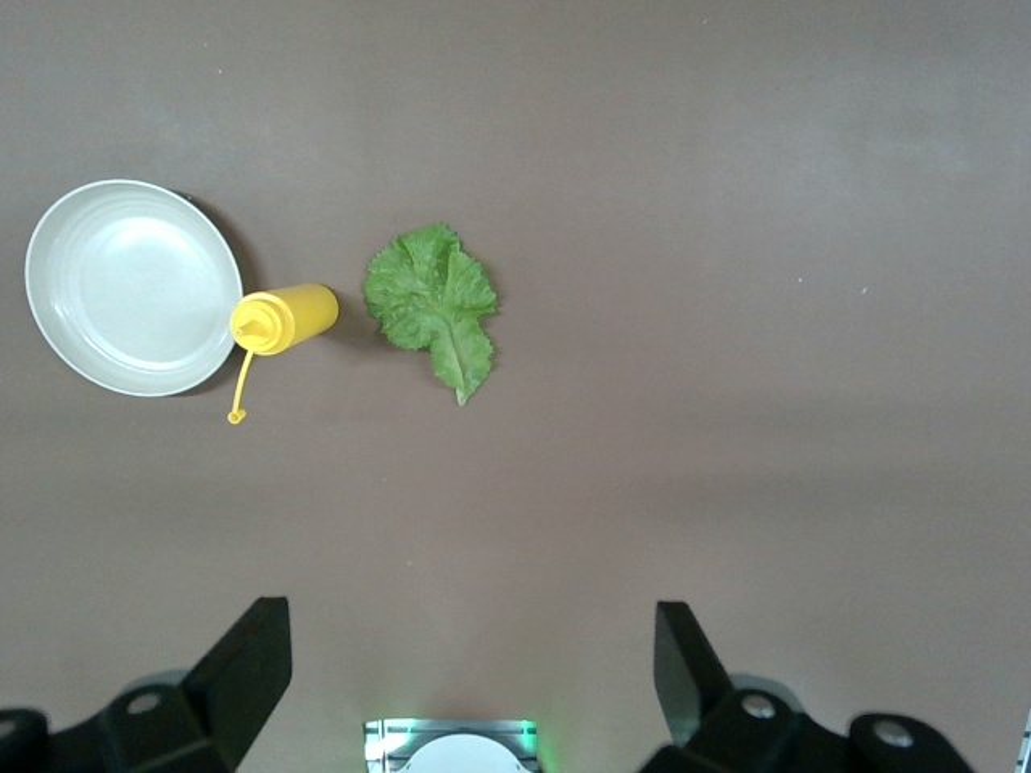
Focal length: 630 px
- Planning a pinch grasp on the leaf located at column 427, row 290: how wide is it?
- Maybe 14.0 cm.
